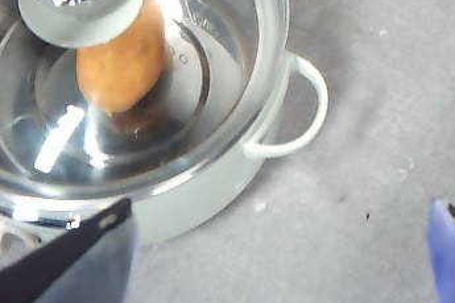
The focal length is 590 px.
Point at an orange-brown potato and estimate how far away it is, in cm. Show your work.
Position in the image: (118, 70)
Opposite edges: (83, 94), (164, 33)
Size in the image = √((164 − 83)² + (94 − 33)²) = 101 px
Actual size ≈ 6.8 cm
Distance from the camera = focal length × actual size / size in the image = 590 × 6.8 / 101 = 39.7 cm
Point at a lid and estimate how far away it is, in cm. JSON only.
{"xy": [87, 37], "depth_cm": 32.8}
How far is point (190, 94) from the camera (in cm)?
45.3
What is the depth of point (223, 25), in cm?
43.9
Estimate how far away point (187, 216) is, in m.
0.396
